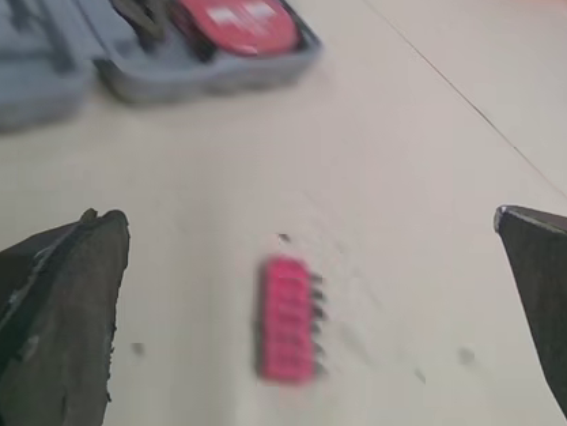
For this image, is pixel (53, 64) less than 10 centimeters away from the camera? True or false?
False
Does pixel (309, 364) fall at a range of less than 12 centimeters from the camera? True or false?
False
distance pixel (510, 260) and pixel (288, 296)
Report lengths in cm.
11.4 centimeters
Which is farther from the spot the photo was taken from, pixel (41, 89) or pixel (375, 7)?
Pixel (375, 7)
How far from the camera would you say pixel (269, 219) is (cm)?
22.9 centimeters
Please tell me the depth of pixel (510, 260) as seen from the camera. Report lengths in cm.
9.8 centimeters
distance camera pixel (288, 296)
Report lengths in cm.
20.3 centimeters
